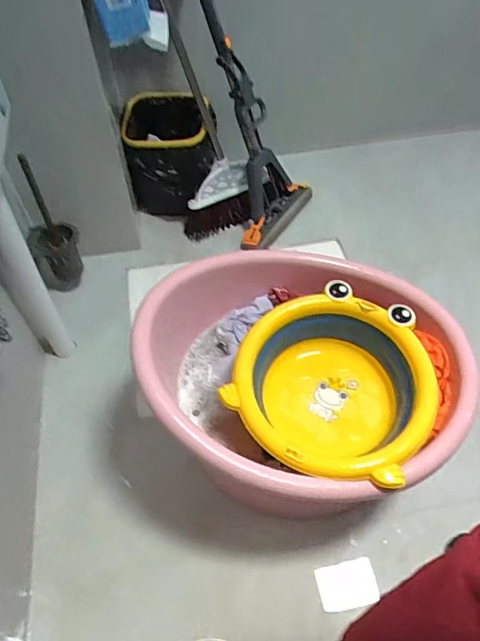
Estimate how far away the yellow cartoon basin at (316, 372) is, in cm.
73.8
